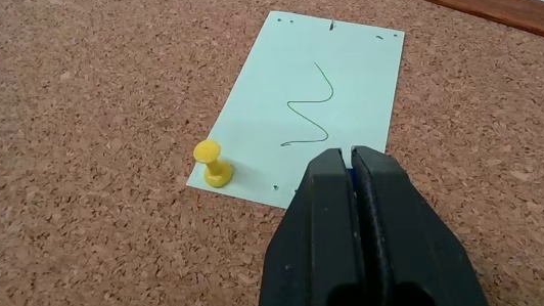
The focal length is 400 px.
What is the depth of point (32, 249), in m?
0.097
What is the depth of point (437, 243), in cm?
6.7
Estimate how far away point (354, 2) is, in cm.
15.5
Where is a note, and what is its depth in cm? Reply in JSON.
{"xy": [312, 105], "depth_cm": 12.4}
